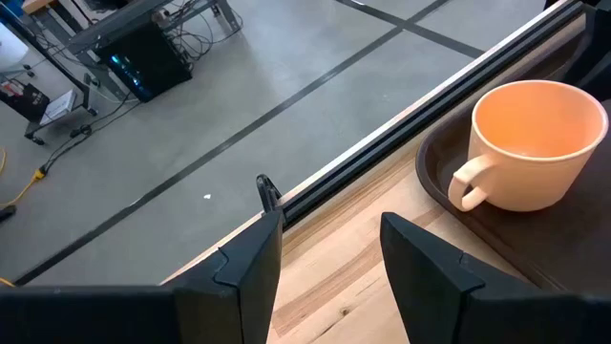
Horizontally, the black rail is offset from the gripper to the right.
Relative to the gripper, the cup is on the right.
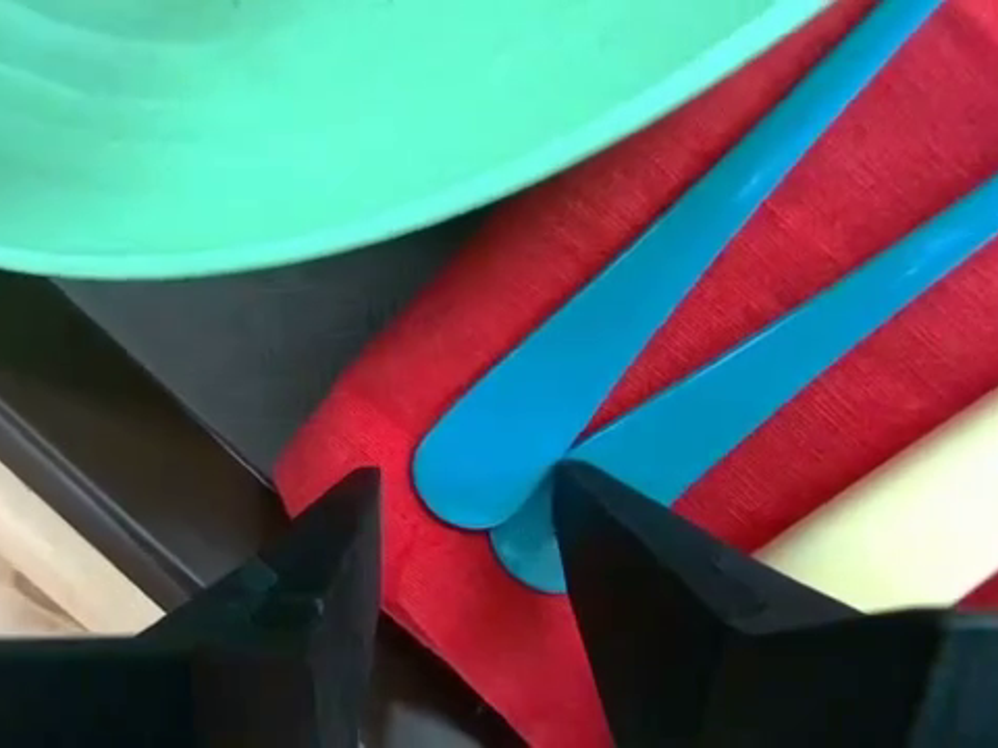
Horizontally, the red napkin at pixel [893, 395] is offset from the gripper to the right.
